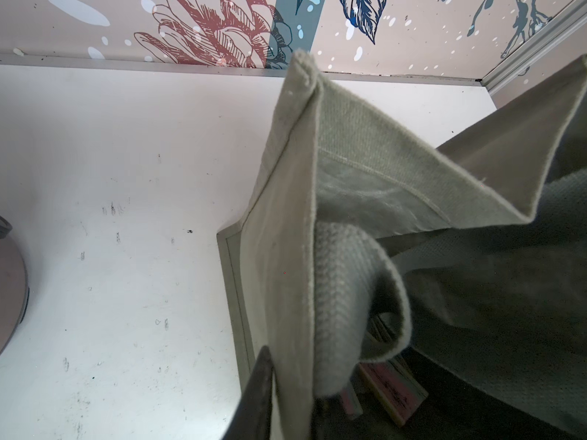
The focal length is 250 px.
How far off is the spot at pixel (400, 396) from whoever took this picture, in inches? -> 9.1 inches
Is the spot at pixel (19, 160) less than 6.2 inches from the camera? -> no
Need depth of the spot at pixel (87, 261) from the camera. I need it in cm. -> 28.8 centimetres
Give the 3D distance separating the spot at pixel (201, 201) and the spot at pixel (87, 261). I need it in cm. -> 14.8 centimetres
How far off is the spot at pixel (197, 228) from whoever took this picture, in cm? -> 33.8 centimetres
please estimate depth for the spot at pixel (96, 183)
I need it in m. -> 0.315 metres
